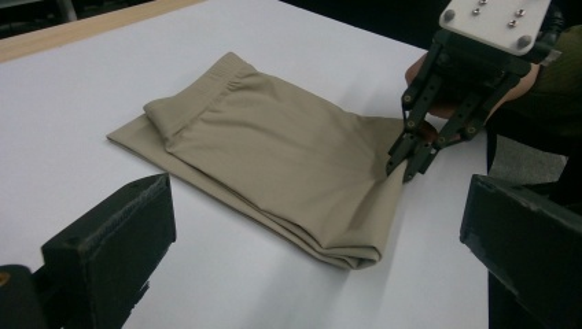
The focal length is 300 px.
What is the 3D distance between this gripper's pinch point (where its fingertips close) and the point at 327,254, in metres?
0.12

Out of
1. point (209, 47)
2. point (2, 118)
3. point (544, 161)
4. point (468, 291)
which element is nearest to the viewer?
point (468, 291)

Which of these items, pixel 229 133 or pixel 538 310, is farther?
pixel 229 133

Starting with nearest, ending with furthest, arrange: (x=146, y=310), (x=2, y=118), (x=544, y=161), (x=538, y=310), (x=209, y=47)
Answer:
(x=538, y=310) → (x=146, y=310) → (x=2, y=118) → (x=209, y=47) → (x=544, y=161)

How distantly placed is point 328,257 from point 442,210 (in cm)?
12.8

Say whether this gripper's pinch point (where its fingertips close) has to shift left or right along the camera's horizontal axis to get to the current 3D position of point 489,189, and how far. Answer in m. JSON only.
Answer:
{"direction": "right", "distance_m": 0.042}

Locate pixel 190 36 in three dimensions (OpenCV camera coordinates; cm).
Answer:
(-14.6, -18.5, 42.7)

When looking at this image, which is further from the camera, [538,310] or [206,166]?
[206,166]

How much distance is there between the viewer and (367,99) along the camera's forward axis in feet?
1.26

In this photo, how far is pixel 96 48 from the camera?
367 millimetres

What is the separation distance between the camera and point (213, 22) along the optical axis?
1.559 feet

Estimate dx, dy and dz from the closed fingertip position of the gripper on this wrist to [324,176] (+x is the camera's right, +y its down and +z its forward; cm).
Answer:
(2.0, 0.3, 15.2)

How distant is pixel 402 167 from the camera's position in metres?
0.24

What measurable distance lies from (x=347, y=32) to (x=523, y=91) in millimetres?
324

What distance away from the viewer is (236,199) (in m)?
0.23

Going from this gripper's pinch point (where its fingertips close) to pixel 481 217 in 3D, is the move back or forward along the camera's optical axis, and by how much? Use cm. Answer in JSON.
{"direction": "back", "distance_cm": 3.4}

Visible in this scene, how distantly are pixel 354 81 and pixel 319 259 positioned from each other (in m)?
0.28

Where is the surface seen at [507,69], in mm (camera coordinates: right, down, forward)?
(157, -70, 215)

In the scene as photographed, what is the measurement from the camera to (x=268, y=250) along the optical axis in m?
0.22

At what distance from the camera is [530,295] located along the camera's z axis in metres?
0.07

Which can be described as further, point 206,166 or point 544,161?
point 544,161

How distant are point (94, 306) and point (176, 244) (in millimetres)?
160

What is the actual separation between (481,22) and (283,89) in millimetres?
192

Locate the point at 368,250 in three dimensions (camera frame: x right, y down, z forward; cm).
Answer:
(5.2, 5.8, 20.1)

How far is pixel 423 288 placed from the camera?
215 mm

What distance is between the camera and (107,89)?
1.029 ft

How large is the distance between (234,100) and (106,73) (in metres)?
0.15
